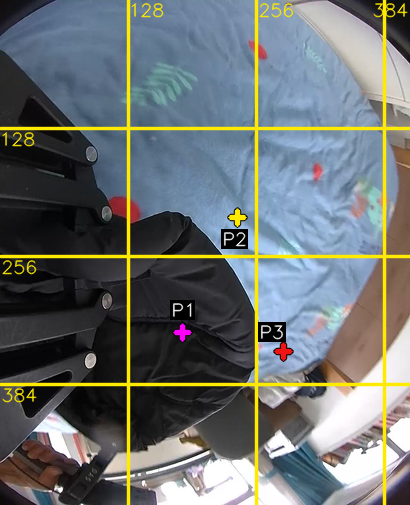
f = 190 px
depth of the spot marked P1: 16.9 cm
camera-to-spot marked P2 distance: 28.8 cm
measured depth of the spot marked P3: 71.7 cm
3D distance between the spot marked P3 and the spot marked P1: 76.3 cm
